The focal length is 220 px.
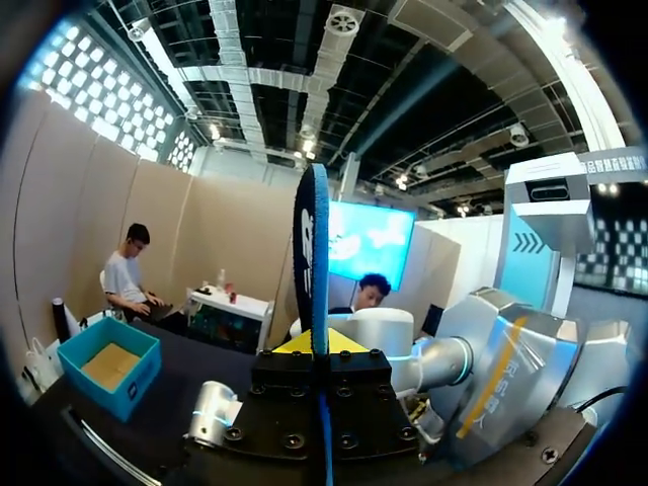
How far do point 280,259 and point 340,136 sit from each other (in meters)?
4.891

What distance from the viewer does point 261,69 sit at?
269.0 cm

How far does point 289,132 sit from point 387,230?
5462 millimetres

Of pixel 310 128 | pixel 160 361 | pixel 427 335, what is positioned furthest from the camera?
pixel 310 128

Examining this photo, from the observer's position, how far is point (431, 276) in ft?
7.992

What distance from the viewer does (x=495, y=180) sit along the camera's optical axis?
13.387ft

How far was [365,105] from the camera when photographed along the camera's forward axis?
4.108 metres

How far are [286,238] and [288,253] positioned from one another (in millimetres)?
170

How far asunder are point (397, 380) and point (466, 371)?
0.215 metres

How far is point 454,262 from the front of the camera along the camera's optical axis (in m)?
2.603

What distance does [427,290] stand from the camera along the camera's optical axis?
243.1 cm

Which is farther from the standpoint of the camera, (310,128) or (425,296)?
(310,128)

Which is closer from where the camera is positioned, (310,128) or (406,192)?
(310,128)

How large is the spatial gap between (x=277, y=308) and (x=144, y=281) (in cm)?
176.4

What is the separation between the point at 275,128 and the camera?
18.679ft

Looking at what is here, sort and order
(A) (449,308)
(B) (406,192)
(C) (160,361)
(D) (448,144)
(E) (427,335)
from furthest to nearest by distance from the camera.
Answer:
1. (B) (406,192)
2. (D) (448,144)
3. (E) (427,335)
4. (C) (160,361)
5. (A) (449,308)

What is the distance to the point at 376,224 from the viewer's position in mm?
1740

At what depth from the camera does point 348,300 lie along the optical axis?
2262 millimetres

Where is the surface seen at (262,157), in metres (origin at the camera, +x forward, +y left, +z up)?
(6.834, 2.089, 3.166)

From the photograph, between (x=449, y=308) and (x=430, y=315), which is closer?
(x=449, y=308)

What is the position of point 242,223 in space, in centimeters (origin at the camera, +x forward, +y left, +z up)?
(233.4, 91.8, 28.2)

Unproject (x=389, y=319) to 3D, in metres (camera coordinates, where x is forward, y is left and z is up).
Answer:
(0.333, -0.112, -0.120)

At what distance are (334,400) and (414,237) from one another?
2.479m
